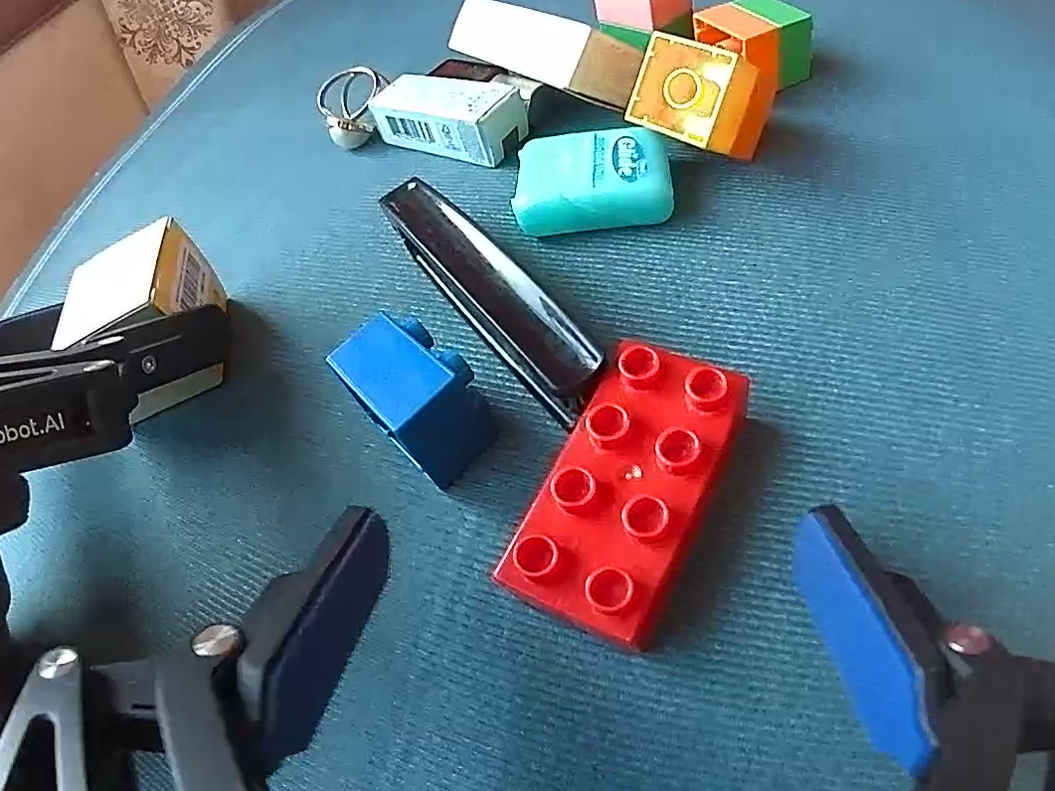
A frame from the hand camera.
[INFO] true length of the blue brick near (416,391): 4 cm
[INFO] farther from camera (the blue brick near (416,391) vs the barcode box near (471,121)): The barcode box
